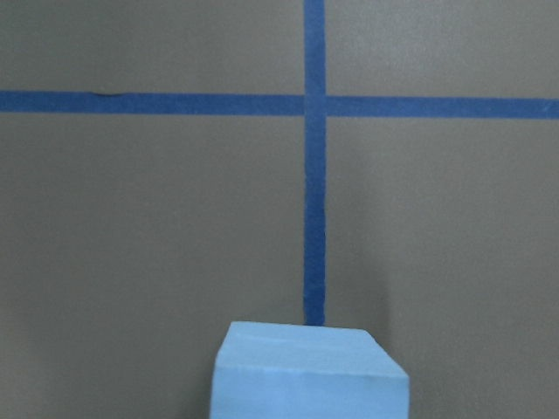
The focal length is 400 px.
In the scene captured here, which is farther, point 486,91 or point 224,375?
point 486,91

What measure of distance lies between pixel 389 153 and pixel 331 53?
0.177ft

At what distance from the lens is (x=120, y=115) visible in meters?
0.184

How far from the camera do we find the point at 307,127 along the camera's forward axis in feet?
0.609

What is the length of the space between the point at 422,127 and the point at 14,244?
19.2cm

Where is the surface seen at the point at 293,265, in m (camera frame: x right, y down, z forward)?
(0.006, 0.026, 0.181)

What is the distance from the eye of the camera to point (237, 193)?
0.183 meters

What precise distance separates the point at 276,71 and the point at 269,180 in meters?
0.051

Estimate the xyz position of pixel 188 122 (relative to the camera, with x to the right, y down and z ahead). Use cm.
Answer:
(-4.2, -3.9, 18.4)

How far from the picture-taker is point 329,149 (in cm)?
18.5

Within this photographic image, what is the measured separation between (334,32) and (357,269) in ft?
0.363

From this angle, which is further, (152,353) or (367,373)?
(152,353)

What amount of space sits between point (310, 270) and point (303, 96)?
0.080m

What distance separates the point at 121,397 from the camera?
176mm

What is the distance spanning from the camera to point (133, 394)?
17.6cm

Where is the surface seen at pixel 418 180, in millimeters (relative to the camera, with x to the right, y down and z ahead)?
(64, -13, 186)

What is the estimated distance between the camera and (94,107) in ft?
0.602

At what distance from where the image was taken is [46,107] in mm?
183

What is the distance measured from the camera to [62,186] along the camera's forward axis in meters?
0.181

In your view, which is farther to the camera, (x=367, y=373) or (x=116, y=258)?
(x=116, y=258)

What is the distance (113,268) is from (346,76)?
0.450 ft
